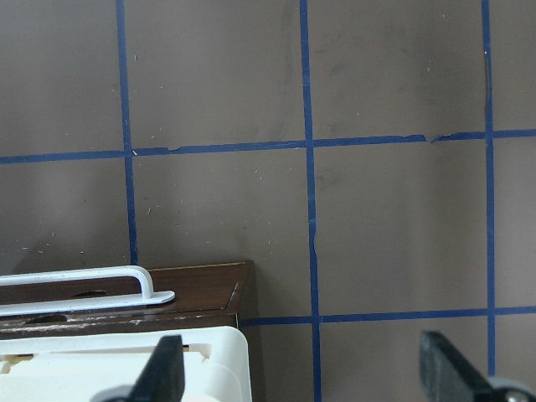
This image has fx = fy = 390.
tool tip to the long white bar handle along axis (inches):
8
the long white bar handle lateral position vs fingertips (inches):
left: 5
